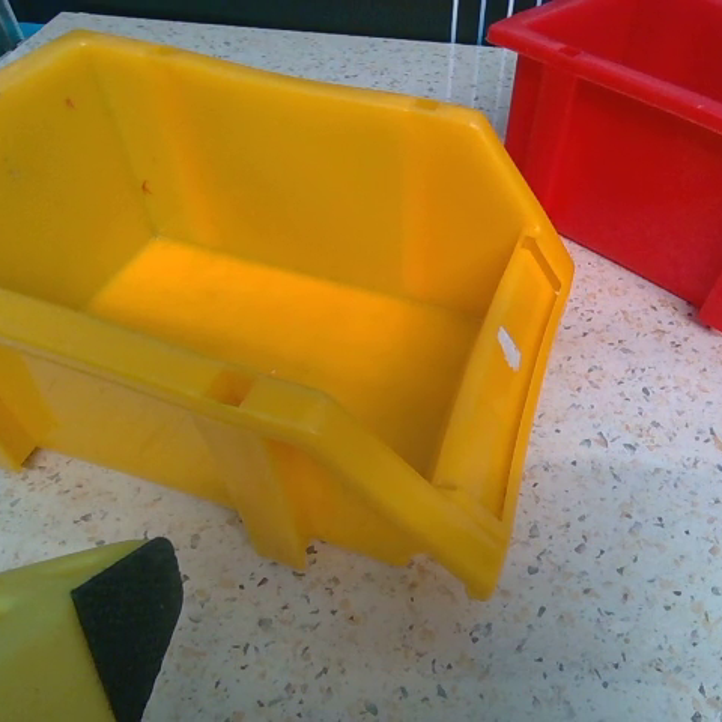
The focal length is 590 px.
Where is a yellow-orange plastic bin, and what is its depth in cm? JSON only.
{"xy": [316, 181], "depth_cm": 19.8}
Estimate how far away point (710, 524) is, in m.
0.177
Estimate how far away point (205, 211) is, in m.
0.223
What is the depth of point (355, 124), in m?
0.179
